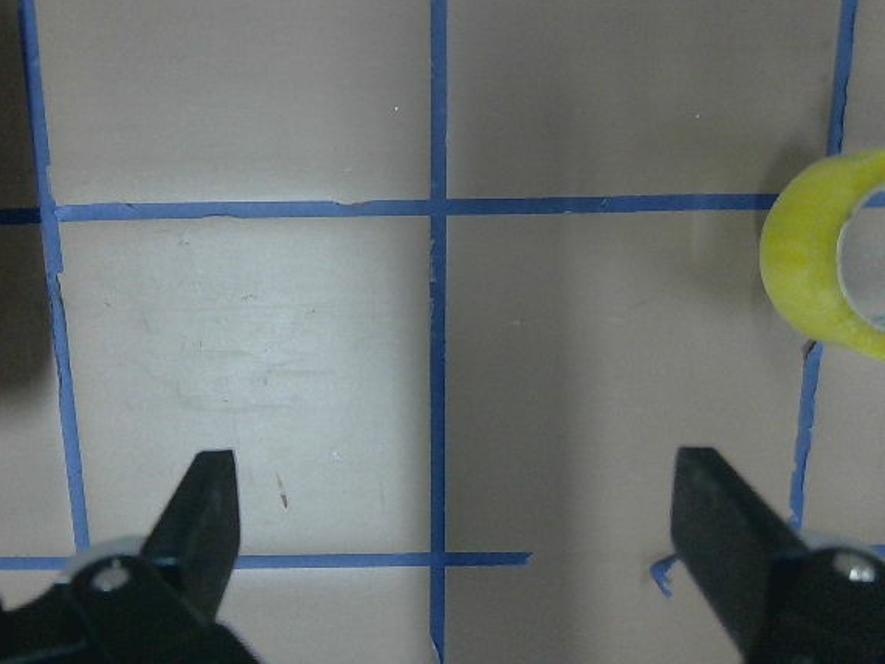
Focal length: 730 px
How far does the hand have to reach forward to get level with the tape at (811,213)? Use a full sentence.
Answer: The tape at (811,213) lies ahead of the gripper tips, along the gripper axis, by 246 mm.
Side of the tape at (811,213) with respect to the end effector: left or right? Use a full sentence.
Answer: The side of the gripper that the tape at (811,213) is on is the right.
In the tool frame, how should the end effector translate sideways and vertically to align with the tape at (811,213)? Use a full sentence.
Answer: The sideways and vertical offset from the gripper's axis to the tape at (811,213) is 203 mm right and 31 mm up.
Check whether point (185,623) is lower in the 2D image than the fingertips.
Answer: Yes.
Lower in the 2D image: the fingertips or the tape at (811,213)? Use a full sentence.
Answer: In the 2D image, the fingertips appear lower than the tape at (811,213).
